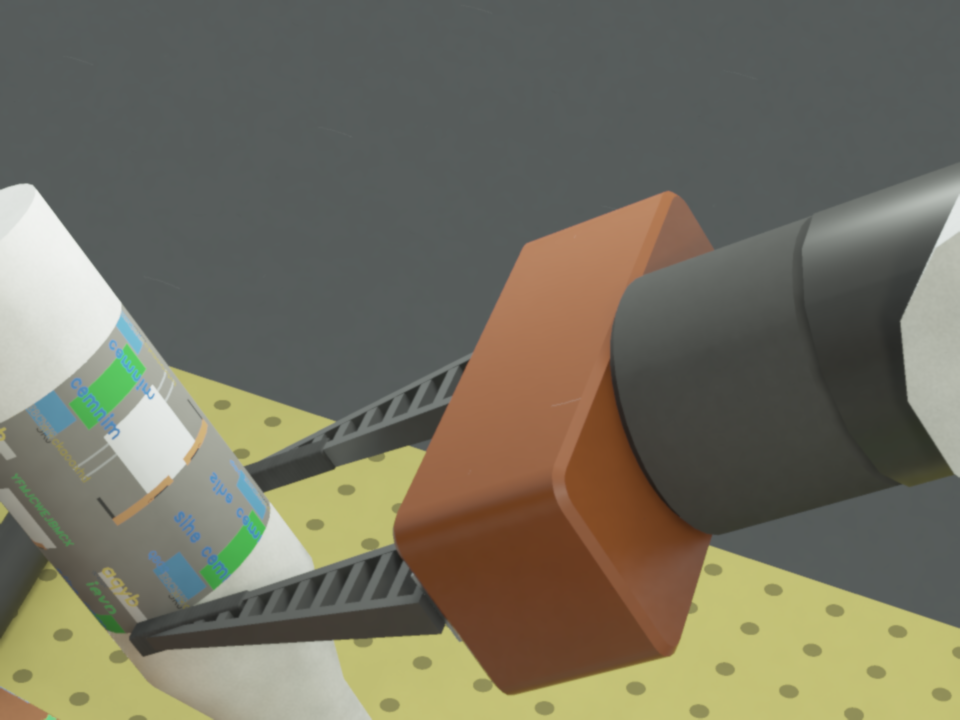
From the viewpoint of this shot, is the surface at (213, 687) under 0.5 meters away?
=> Nope.
Between the surface at (127, 327) and the surface at (818, 552), how much farther out is the latter?
=> Around 1.31 meters deeper.
What's the camera depth reading for the surface at (287, 90)?
=> 2.58 meters from the camera.
Find the distance between the surface at (91, 10) and the camera.
=> The surface at (91, 10) sits about 2.73 meters away.
Say the depth of the surface at (939, 140).
=> Around 2.52 meters.
Give the depth of the surface at (224, 290) relative to the camera.
=> It's 2.24 meters away.
